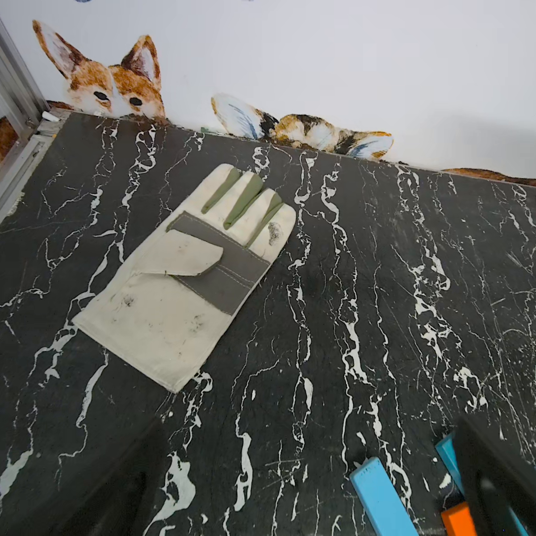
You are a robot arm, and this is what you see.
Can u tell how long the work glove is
about 24 centimeters

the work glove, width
about 13 centimeters

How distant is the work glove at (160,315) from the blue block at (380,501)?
about 26 centimeters

